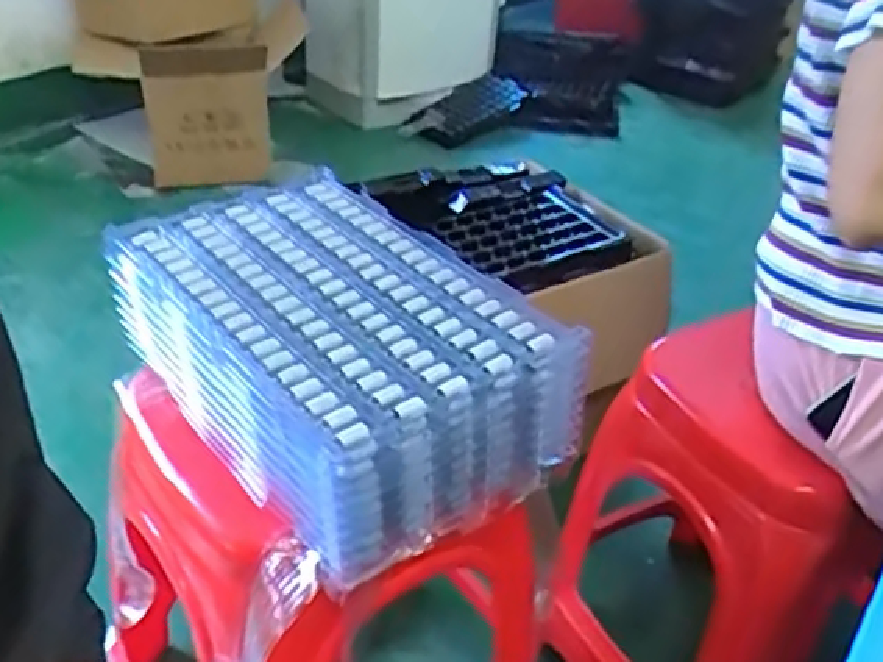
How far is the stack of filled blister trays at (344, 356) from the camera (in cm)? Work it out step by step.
Edge pixels: (195, 204), (466, 527)
Physical span: about 36.0 cm
Span in the image = sqrt((466 - 195)^2 + (527 - 204)^2) = 422 px
Focal length: about 890 px
Depth = focal length * physical span / span in the image = 890 * 36.0 / 422 = 75.9 cm
